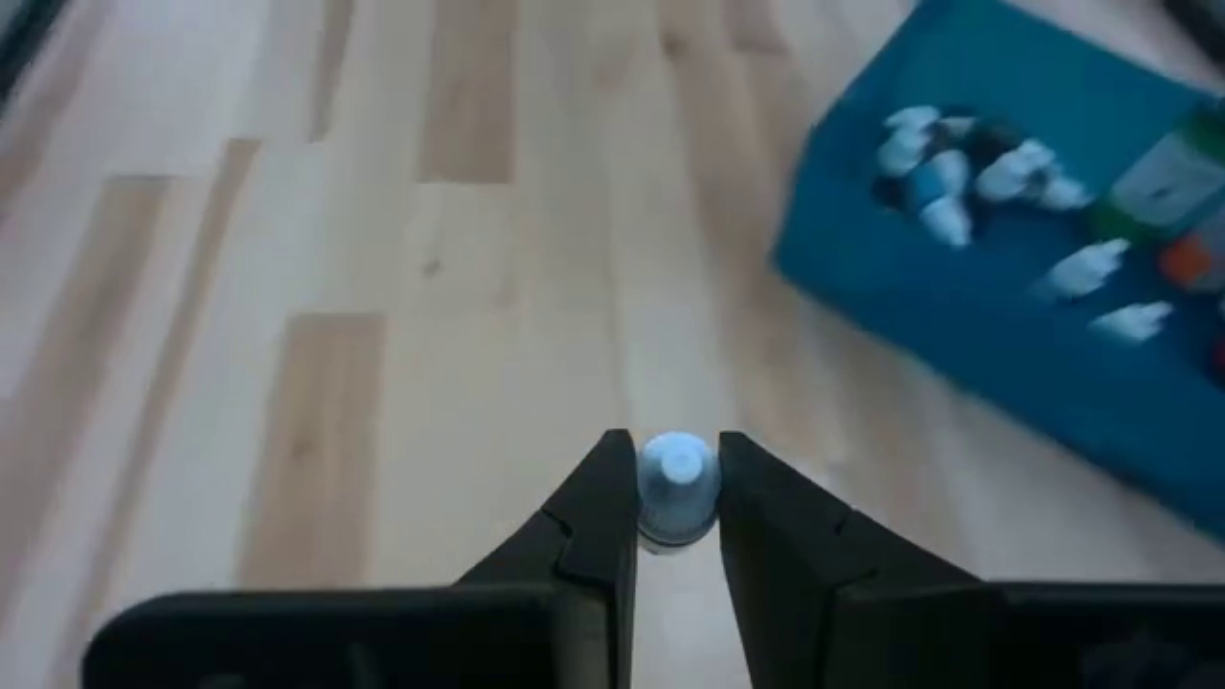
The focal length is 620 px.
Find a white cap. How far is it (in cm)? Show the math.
Location: (678, 462)
Edges: (679, 433), (679, 548)
Apparent span = 548 − 433 = 115 px
Real span ≈ 1.9 cm
Distance = focal length × real span ÷ apparent span = 620 × 1.9 ÷ 115 = 10.2 cm
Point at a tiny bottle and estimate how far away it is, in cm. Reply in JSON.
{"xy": [1078, 276], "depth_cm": 26.6}
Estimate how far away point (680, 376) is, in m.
0.26
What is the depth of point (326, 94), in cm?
31.7
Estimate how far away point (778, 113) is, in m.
0.35
